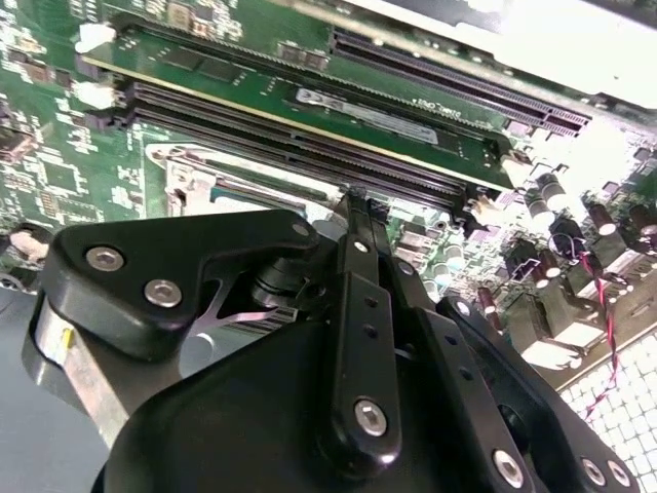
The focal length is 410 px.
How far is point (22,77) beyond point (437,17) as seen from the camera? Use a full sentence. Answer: The distance from the camera to point (22,77) minus the distance to point (437,17) comes out to 90 mm.
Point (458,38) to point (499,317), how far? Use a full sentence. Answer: The actual distance between point (458,38) and point (499,317) is close to 182 mm.
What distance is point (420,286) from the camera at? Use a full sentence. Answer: Relative to the camera, point (420,286) sits at a depth of 122 mm.
